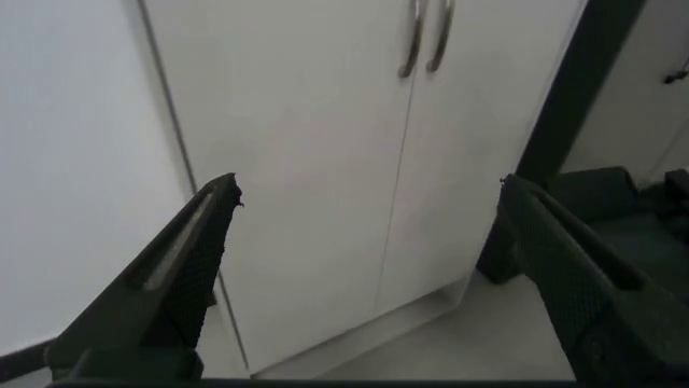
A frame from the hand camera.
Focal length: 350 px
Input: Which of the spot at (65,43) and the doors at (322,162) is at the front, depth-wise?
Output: doors at (322,162)
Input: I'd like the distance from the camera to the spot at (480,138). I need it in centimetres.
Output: 41.9
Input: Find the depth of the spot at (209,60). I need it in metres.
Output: 0.223
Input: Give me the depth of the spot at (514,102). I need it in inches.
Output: 16.1
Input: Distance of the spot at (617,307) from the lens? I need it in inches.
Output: 2.8
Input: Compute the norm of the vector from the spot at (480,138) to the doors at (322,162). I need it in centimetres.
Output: 21.1
